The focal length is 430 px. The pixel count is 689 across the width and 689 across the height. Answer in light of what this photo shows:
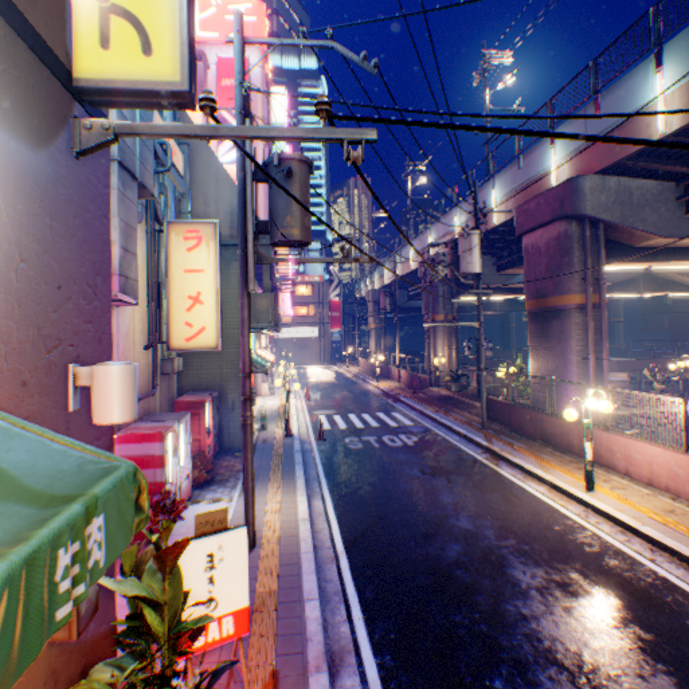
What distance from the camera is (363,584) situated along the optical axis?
7177 mm

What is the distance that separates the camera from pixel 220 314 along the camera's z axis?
1113 cm

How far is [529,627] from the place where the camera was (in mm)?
6115

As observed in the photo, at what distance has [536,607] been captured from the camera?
6543 millimetres

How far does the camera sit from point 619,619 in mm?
6258

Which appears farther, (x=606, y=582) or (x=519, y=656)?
(x=606, y=582)

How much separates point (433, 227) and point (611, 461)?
22.8 m

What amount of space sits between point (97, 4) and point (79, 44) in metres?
0.34

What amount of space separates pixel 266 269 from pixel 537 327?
36.7 feet

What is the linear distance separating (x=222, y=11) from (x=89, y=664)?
4497 centimetres

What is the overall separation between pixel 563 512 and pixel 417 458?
5008 millimetres

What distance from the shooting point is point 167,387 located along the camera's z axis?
11.9 meters

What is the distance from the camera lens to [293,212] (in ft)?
25.2

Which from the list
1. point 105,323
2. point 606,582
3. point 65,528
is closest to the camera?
point 65,528

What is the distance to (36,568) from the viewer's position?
136 cm

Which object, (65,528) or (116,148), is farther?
(116,148)

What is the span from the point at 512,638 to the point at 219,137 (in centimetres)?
686

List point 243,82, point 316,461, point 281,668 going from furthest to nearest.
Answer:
point 316,461 > point 243,82 > point 281,668

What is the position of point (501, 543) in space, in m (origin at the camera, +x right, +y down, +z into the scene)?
(2.99, 3.77, 8.49)

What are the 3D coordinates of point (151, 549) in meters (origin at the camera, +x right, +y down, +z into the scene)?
(-2.14, 2.25, 4.80)

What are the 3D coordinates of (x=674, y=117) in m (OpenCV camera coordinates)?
(9.21, -6.37, 11.94)

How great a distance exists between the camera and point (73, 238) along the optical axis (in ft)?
9.95

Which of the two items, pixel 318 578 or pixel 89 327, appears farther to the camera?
pixel 318 578
